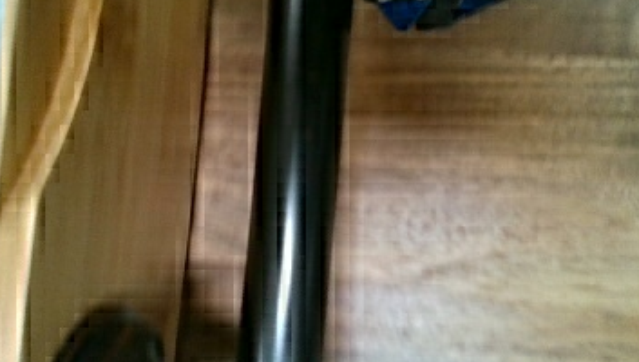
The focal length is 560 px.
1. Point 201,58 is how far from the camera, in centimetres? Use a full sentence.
Point 201,58 sits 19.9 cm from the camera.
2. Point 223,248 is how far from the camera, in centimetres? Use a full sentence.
Point 223,248 sits 20.5 cm from the camera.
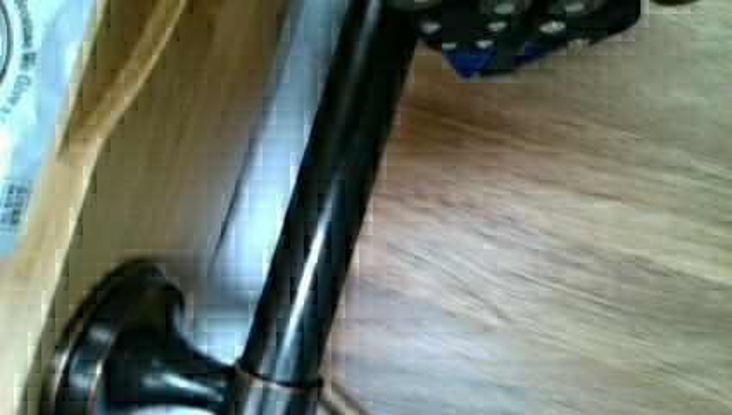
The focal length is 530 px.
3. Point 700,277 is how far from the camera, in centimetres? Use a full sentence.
Point 700,277 sits 20.1 cm from the camera.
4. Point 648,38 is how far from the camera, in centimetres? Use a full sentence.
Point 648,38 sits 20.8 cm from the camera.
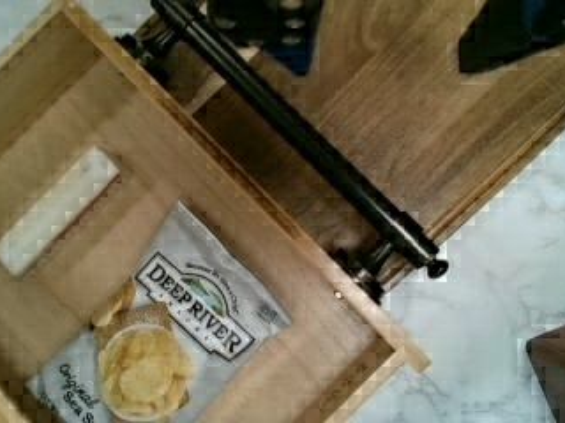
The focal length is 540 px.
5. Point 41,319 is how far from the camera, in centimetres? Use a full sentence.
Point 41,319 sits 44.6 cm from the camera.
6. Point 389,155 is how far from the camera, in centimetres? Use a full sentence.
Point 389,155 sits 45.0 cm from the camera.
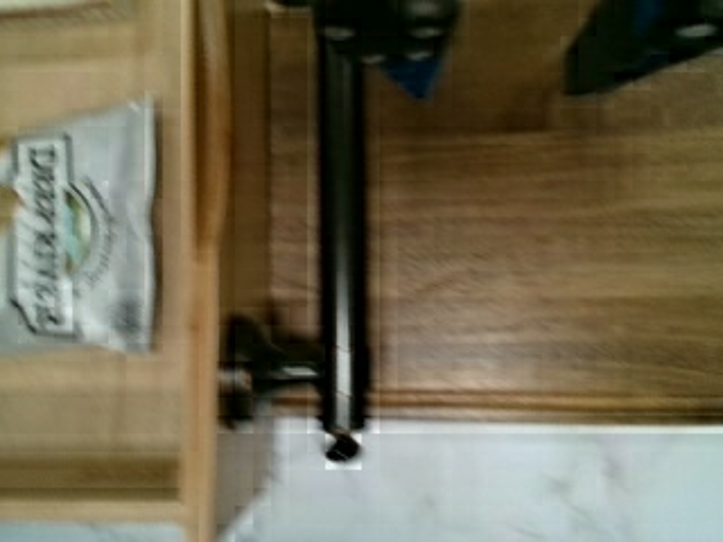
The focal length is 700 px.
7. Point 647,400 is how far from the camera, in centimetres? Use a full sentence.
Point 647,400 sits 34.8 cm from the camera.
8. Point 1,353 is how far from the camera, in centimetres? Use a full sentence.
Point 1,353 sits 35.4 cm from the camera.
